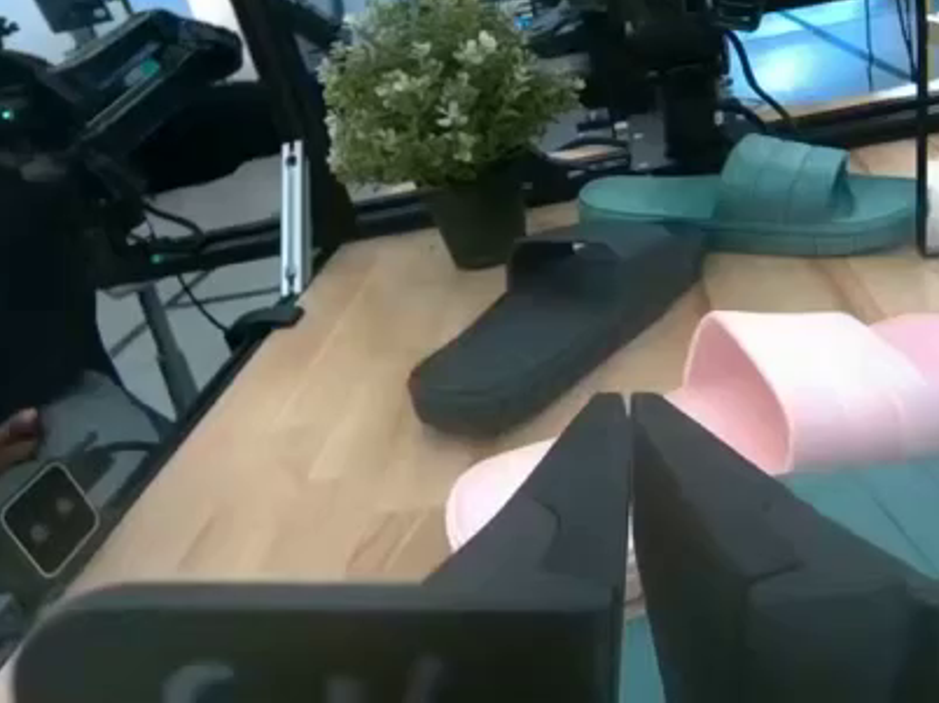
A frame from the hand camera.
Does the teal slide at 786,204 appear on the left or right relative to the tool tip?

right

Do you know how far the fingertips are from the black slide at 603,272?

approx. 33.9 centimeters

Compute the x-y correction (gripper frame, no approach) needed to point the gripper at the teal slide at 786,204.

right by 13.7 centimeters and down by 7.0 centimeters

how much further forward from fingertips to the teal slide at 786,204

approx. 40.1 centimeters

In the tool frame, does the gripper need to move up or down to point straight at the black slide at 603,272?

down

